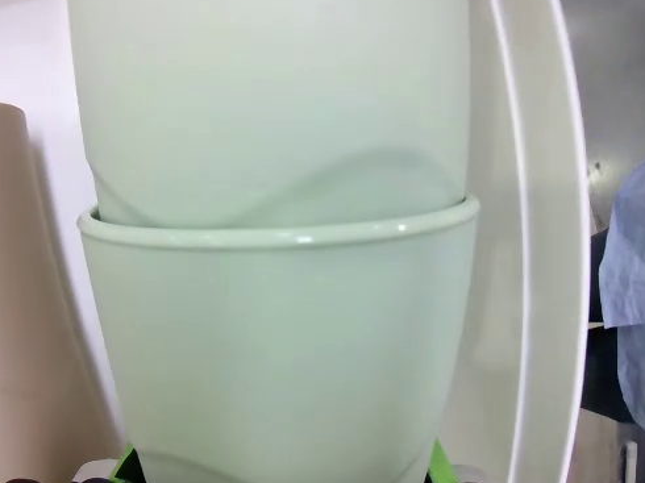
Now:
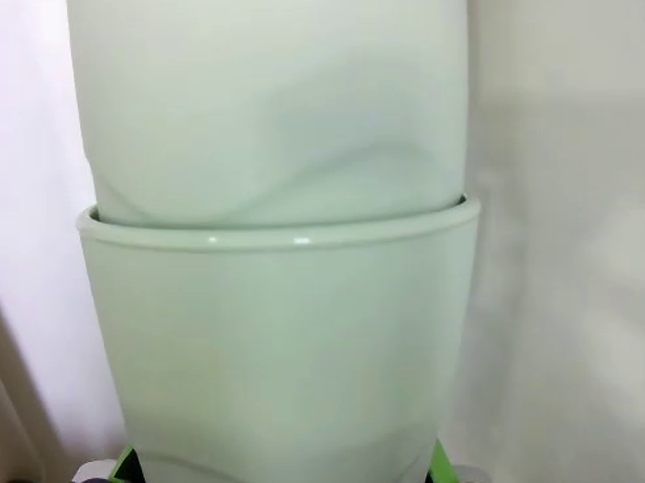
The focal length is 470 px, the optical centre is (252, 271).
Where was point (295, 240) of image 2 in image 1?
moved
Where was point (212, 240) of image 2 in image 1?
moved
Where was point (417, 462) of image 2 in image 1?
on the gripper
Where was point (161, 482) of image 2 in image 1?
on the gripper
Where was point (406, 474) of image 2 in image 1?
on the gripper
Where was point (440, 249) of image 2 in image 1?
on the gripper
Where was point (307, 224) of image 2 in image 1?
moved
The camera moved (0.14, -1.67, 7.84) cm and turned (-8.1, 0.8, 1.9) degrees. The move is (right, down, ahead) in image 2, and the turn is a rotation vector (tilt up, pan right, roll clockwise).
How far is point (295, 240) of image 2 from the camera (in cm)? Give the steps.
Same point in image 1: it moved, so can't triangulate
Depth ≈ 5.5 cm
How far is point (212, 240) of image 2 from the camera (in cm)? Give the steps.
Same point in image 1: it moved, so can't triangulate
Depth ≈ 5.6 cm
